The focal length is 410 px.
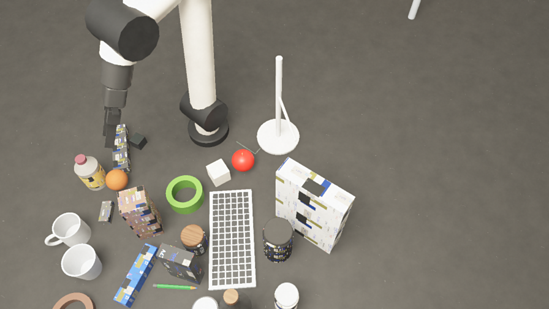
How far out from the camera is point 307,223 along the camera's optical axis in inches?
44.03

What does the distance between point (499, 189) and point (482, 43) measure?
2.184ft

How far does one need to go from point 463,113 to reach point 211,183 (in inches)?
36.36

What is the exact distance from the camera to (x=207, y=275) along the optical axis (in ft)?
3.792

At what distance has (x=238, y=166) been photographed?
1.288 m

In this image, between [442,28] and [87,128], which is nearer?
[87,128]

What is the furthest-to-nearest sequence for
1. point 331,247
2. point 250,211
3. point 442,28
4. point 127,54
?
point 442,28, point 250,211, point 331,247, point 127,54

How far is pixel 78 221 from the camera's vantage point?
1215 mm

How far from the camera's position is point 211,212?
124.2cm

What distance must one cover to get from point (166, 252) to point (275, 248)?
0.276 m

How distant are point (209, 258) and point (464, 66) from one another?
1.196 m

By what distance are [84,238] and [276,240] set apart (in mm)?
576

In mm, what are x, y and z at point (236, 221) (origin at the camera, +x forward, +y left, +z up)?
(1225, 115, -200)

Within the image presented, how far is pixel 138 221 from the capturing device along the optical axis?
110.8 cm

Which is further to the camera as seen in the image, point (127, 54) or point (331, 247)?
point (331, 247)

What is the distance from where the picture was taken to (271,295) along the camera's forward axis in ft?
3.696

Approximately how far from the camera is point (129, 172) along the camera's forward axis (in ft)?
4.356

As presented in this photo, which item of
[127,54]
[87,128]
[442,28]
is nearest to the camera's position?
[127,54]

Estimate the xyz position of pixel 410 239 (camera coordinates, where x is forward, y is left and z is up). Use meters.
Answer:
(1.212, -0.405, -0.252)

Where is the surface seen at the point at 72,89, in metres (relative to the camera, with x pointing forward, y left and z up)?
(1.518, 0.752, 0.241)

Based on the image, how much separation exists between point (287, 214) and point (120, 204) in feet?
1.482

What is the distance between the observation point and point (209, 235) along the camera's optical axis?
3.953ft

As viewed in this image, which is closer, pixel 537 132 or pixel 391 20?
pixel 537 132
